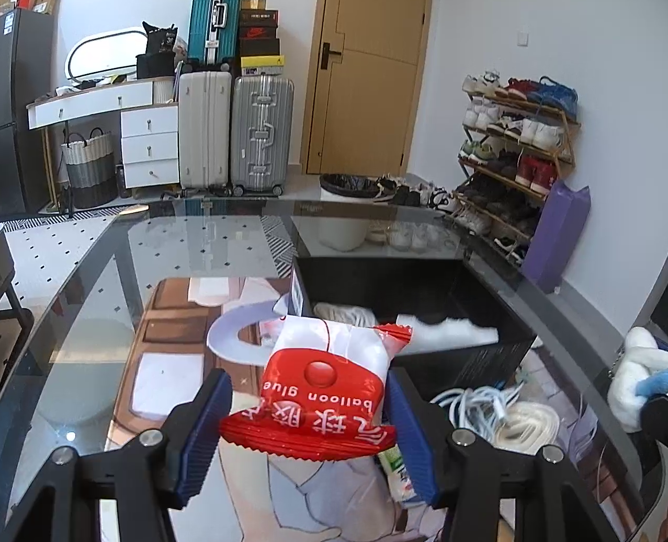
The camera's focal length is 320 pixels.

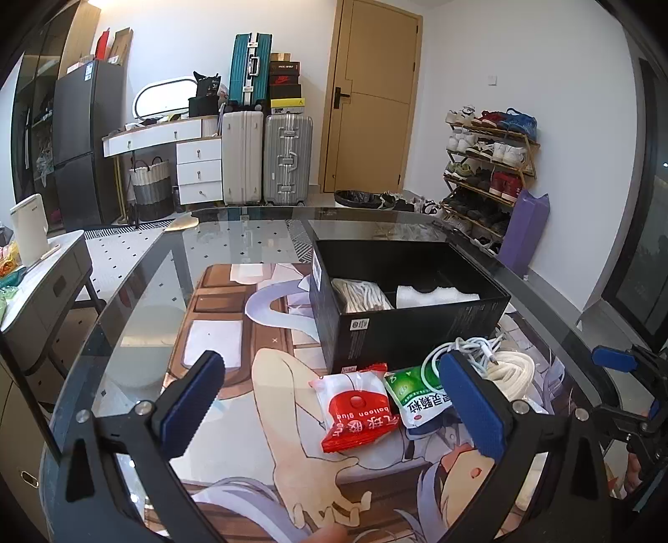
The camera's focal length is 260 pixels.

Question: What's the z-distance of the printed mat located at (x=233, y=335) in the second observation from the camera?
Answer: 0.2 metres

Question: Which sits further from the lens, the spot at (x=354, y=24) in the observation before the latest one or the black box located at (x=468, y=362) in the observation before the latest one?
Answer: the spot at (x=354, y=24) in the observation before the latest one

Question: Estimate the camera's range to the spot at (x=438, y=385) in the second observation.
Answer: 0.2 metres

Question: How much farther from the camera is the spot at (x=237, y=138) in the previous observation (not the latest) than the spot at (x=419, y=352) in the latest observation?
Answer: 1.4 metres

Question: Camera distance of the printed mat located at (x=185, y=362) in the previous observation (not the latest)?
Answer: 0.2 metres

